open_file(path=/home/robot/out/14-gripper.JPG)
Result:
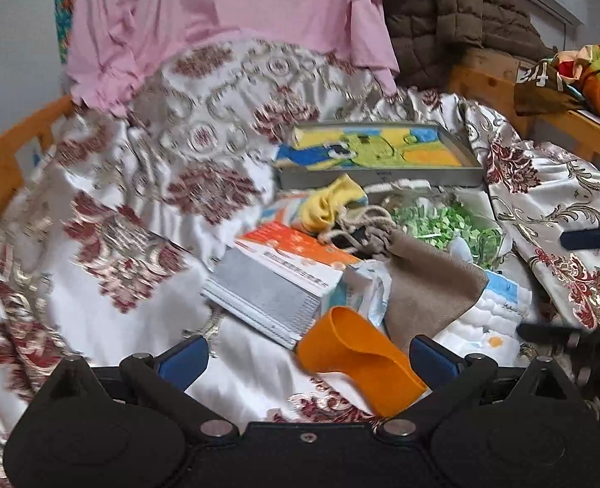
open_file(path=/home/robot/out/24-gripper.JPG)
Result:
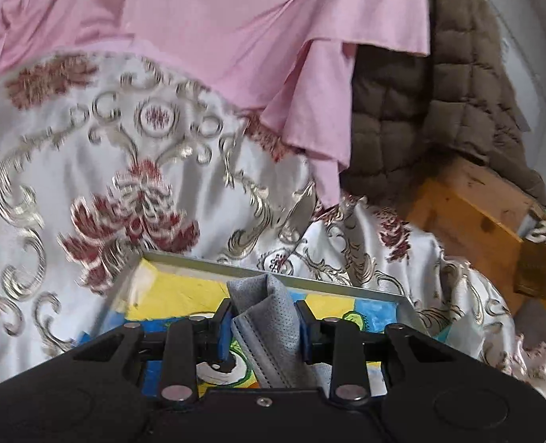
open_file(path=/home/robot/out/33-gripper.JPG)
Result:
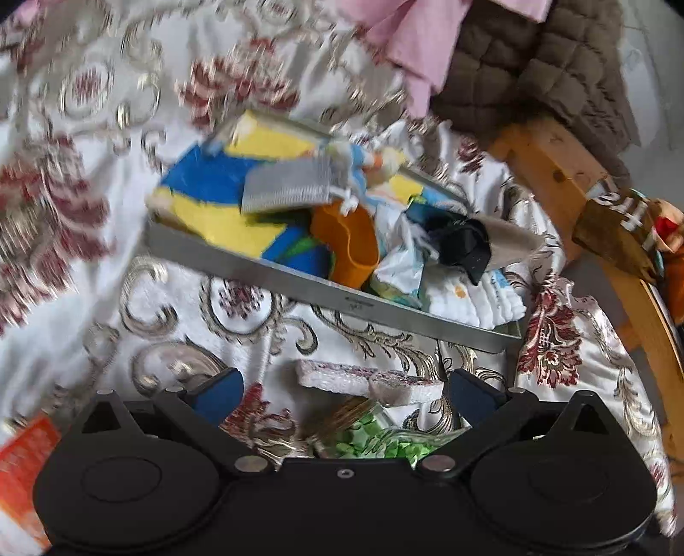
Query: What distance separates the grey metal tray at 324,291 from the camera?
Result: 23.7 centimetres.
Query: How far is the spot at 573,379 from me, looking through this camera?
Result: 30.5 centimetres.
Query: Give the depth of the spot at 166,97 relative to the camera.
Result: 27.5 centimetres.
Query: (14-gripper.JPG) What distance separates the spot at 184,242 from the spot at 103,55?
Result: 98.2 centimetres.
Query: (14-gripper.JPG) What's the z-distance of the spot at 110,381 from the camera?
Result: 7.8 centimetres.
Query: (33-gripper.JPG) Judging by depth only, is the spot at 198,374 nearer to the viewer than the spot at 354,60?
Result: Yes.
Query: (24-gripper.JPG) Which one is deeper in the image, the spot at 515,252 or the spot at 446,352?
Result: The spot at 515,252.
